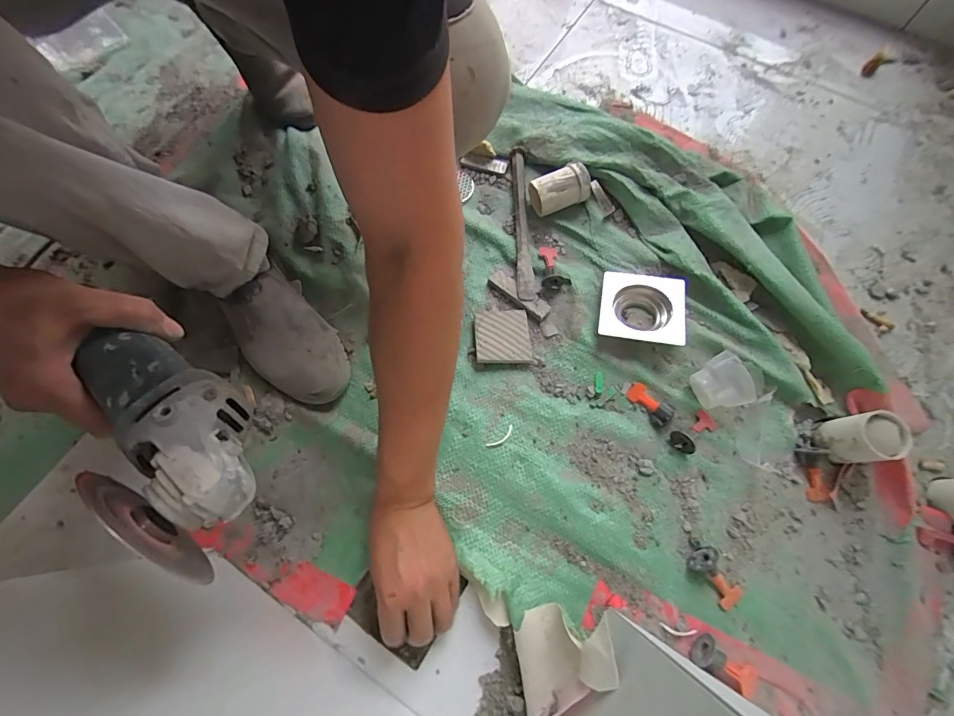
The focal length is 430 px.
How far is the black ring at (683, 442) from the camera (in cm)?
49.6
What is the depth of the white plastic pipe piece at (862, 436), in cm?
47.4
